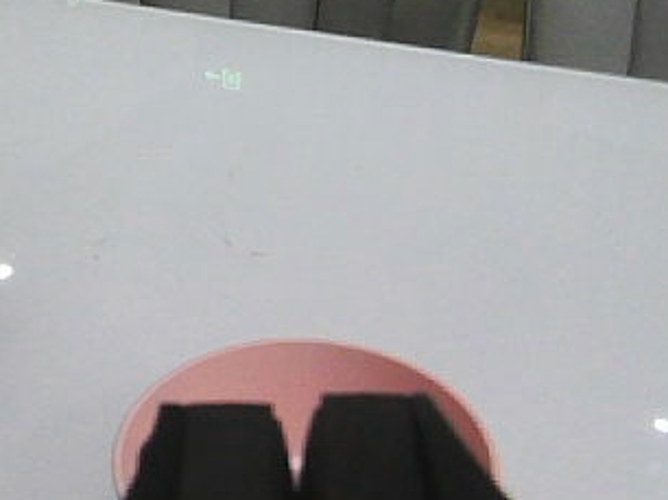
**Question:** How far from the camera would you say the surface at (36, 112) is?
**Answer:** I'd say 0.772 meters.

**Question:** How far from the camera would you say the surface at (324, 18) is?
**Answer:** I'd say 1.374 meters.

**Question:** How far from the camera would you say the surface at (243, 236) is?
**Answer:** I'd say 0.627 meters.

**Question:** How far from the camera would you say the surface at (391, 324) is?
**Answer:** I'd say 0.555 meters.

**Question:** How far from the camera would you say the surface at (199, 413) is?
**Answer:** I'd say 0.116 meters.

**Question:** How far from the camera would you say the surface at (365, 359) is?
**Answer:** I'd say 0.439 meters.

